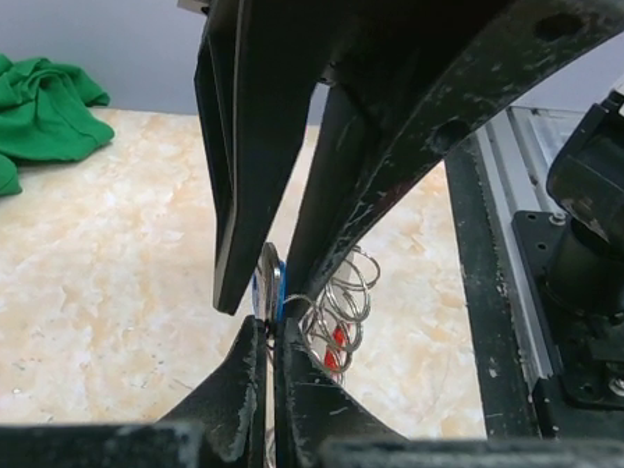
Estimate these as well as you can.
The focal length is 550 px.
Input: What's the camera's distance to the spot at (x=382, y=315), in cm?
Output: It's about 40.9 centimetres away.
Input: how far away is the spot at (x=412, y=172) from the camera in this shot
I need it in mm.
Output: About 132 millimetres from the camera.
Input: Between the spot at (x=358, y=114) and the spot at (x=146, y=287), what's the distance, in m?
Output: Straight line: 0.318 metres.
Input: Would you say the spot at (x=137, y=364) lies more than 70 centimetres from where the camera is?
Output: No.
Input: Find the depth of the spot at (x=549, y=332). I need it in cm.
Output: Its depth is about 39.3 centimetres.
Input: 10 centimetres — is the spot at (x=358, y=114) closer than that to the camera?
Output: No.
